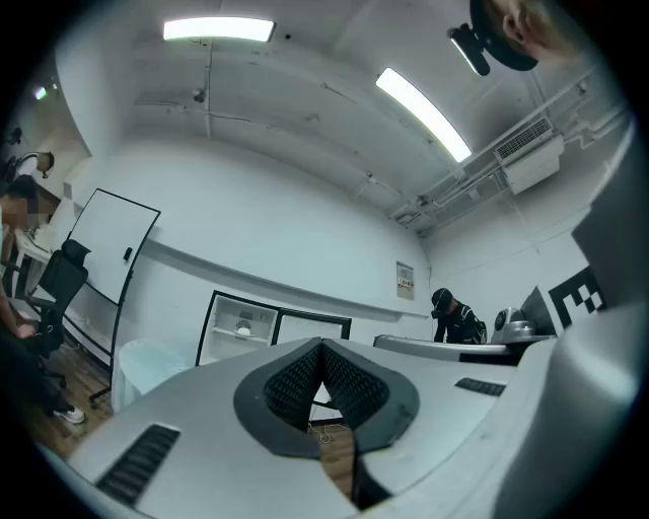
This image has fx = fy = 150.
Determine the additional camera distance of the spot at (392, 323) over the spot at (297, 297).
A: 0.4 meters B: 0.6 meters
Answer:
A
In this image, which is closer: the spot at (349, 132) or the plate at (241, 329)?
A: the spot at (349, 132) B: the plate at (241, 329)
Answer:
B
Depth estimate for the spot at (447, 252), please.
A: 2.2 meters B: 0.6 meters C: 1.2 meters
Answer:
A
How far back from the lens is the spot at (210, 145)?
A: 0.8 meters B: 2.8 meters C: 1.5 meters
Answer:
C
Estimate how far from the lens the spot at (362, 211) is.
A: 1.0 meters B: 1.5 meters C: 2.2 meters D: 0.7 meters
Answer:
C
